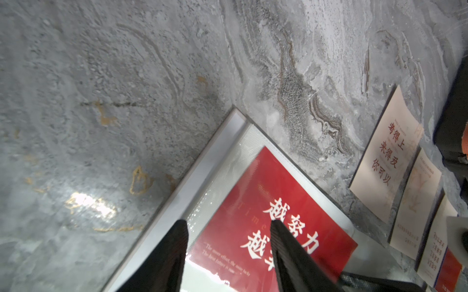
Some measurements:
Question: A gripper starting at the camera moves straight at a fixed speed. Which of the red card at (231, 248) or the cream card at (390, 149) takes more time to reach?
Answer: The cream card.

Question: Suppose this picture is shown in an ordinary, unmirrored preview. Does the red card at (231, 248) appear on the left or right side of the cream card at (390, 149)?
Answer: Left.

Question: Would the cream card at (390, 149) be on the right or left hand side of a person facing the camera head-on?
Answer: Left.

Question: Would the red card at (231, 248) lead if the red card at (231, 248) and the cream card at (390, 149) got reeled in toward the camera together?
Answer: Yes.

